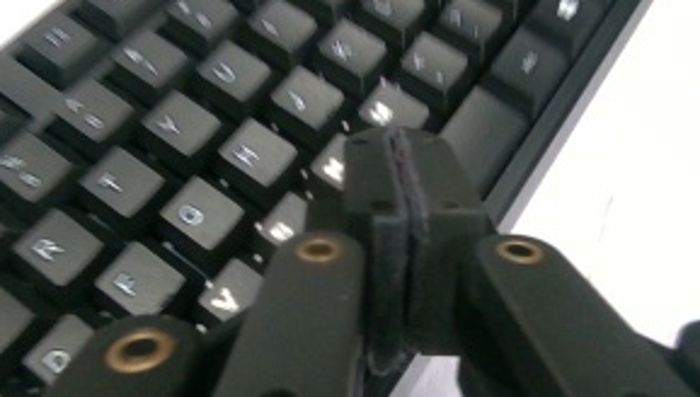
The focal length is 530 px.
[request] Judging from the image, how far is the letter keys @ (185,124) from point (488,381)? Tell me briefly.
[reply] Roughly 8.7 centimeters.
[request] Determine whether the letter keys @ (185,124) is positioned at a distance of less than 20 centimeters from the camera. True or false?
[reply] True.
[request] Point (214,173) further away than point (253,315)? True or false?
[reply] True.
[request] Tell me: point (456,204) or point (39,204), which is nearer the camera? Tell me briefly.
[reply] Point (456,204), it seems.
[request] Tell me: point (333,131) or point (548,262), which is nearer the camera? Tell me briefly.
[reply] Point (548,262), I think.
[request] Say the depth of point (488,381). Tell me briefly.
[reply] 7.5 centimeters from the camera.
